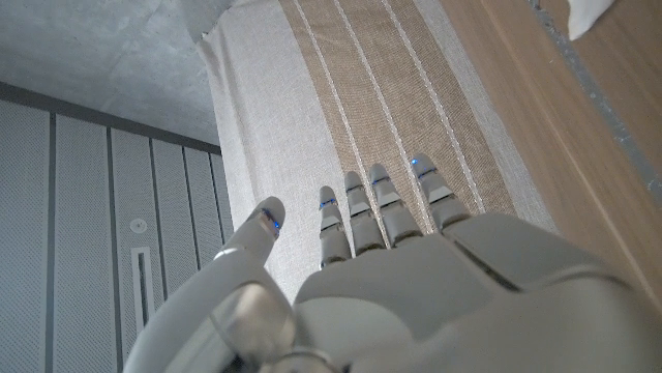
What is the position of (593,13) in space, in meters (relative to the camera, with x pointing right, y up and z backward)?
(0.213, 0.131, -0.184)

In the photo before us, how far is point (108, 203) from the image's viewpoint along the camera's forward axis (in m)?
1.127

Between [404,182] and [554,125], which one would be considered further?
[404,182]

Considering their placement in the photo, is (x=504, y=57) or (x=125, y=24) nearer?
(x=504, y=57)

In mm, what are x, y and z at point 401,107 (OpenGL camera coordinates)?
(187, 193, -567)

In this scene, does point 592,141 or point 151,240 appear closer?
point 592,141

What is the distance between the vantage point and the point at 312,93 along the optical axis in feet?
2.302

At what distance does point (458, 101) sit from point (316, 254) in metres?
0.490

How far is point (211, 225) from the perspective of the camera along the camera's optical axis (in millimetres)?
1538

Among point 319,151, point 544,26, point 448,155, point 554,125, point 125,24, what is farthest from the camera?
point 125,24

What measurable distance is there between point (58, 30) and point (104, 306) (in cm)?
102.2

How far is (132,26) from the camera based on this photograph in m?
0.925

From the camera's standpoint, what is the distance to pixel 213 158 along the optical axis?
1753mm

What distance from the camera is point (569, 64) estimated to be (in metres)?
0.236

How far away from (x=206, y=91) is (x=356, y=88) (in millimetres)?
1065

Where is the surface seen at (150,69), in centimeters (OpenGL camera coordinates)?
(-84.4, 54.2, -110.8)

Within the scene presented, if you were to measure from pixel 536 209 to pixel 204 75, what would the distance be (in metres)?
1.430

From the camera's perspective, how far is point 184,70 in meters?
1.165

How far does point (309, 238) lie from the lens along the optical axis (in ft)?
2.151

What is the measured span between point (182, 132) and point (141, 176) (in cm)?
40.4

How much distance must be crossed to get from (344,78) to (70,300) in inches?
51.76

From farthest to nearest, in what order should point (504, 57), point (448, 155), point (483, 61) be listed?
point (448, 155), point (483, 61), point (504, 57)

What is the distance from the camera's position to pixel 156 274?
3.908 feet
